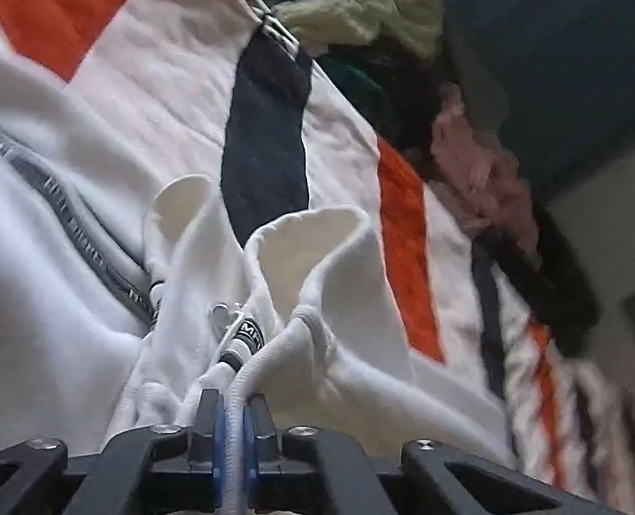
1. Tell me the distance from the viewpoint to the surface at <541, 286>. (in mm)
1486 millimetres
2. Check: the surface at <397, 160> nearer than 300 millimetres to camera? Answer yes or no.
no
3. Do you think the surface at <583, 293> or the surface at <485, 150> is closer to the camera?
the surface at <485, 150>
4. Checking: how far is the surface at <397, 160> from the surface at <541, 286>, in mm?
954 millimetres
